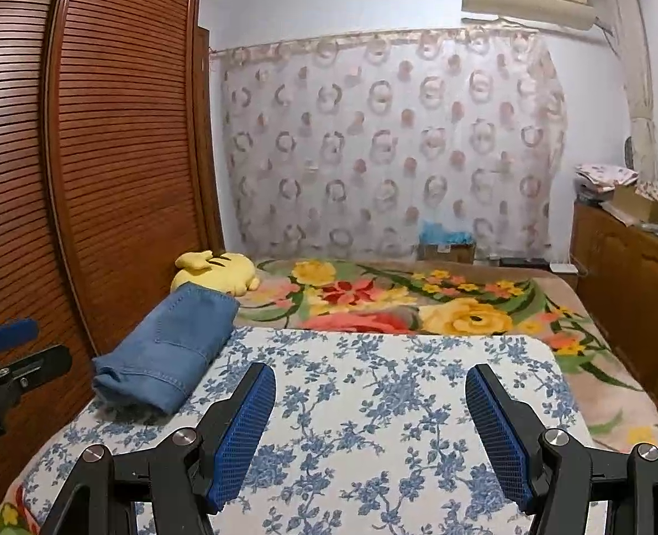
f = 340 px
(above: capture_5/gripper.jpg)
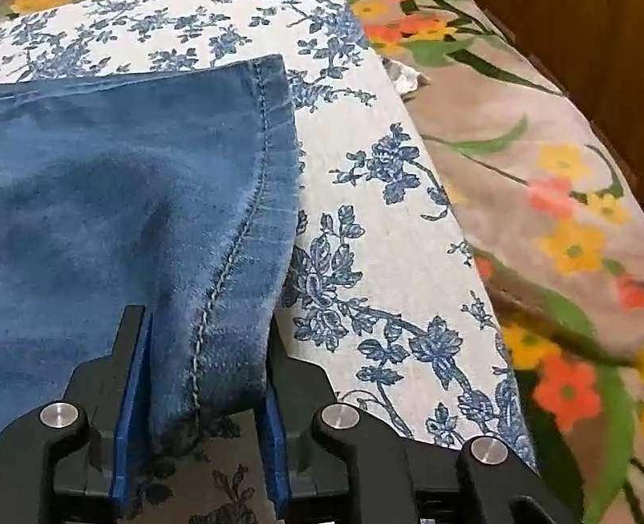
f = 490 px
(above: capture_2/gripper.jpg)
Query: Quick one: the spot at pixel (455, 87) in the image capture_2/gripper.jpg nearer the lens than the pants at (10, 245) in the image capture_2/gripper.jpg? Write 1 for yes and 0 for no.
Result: 0
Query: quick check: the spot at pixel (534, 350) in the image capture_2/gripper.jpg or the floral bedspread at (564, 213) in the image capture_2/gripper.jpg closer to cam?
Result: The spot at pixel (534, 350) in the image capture_2/gripper.jpg
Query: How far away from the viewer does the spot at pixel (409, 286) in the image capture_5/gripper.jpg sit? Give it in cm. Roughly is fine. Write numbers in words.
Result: One hundred twenty-four centimetres
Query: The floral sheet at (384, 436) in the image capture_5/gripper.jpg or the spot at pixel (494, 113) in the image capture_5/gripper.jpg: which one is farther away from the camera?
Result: The spot at pixel (494, 113) in the image capture_5/gripper.jpg
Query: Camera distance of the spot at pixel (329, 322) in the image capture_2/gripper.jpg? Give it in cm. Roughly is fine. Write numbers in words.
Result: Nineteen centimetres
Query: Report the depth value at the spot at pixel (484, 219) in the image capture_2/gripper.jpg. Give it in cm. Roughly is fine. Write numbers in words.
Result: Fifty-four centimetres
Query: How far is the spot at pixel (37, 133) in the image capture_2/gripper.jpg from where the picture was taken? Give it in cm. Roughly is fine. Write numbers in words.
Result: Twenty-one centimetres
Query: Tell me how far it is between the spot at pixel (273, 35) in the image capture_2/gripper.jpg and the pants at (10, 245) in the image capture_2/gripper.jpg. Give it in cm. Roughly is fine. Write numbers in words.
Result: Twenty-four centimetres
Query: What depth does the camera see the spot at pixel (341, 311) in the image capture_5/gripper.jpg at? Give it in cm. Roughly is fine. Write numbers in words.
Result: One hundred nine centimetres
